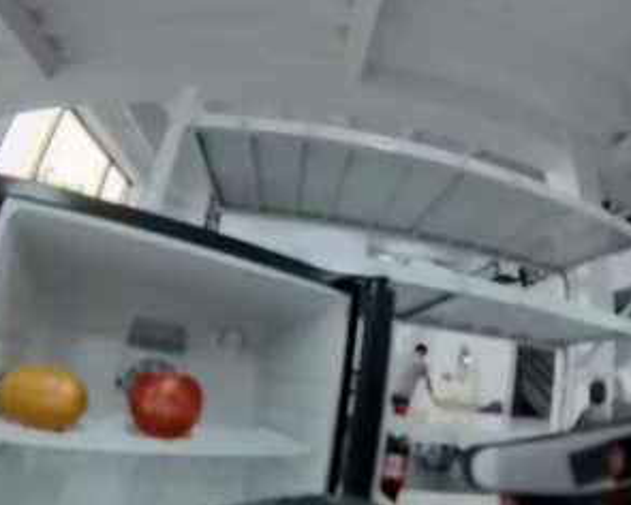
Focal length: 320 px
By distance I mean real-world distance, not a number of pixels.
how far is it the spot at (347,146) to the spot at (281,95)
3 feet
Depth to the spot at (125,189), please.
20 feet
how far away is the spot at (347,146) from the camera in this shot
3 feet
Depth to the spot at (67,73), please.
6 feet
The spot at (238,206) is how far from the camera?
5 feet
